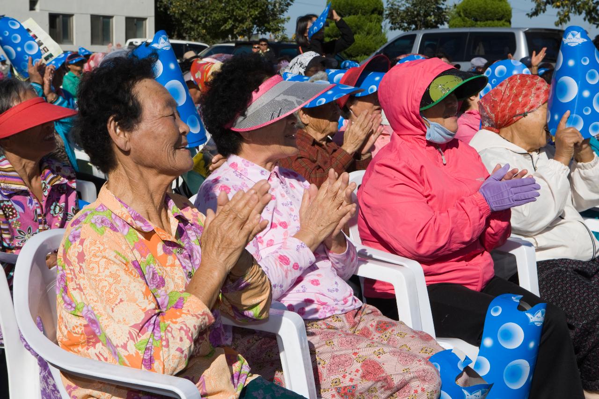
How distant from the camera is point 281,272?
7.63 ft

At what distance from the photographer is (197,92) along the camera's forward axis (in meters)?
5.52

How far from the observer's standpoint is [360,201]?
301 cm

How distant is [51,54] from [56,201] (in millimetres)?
3618

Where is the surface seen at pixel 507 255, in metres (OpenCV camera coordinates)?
(1.11, 0.30, 3.34)

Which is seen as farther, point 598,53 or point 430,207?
point 598,53

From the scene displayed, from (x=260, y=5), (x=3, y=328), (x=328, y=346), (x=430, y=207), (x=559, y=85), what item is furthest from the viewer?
(x=260, y=5)

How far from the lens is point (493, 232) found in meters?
3.01

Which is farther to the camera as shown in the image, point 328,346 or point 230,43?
point 230,43

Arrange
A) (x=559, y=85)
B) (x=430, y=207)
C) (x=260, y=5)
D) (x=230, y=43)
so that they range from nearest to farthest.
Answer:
(x=430, y=207) → (x=559, y=85) → (x=230, y=43) → (x=260, y=5)

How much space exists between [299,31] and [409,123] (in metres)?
4.83

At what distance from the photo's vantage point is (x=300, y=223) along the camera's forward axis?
8.34 ft

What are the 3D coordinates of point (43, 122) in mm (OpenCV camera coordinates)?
(-1217, -367, 2965)

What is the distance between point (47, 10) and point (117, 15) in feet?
11.7

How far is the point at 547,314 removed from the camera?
2.71 m

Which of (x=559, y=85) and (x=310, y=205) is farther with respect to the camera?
(x=559, y=85)

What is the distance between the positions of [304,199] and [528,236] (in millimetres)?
1541

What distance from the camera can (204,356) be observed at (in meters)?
1.91

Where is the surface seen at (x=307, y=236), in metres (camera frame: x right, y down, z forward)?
(0.03, 0.15, 2.43)

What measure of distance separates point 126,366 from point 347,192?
1086 mm

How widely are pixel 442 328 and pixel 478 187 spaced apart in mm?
710

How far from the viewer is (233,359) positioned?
2.04 metres

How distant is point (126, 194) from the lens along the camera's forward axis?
1999mm
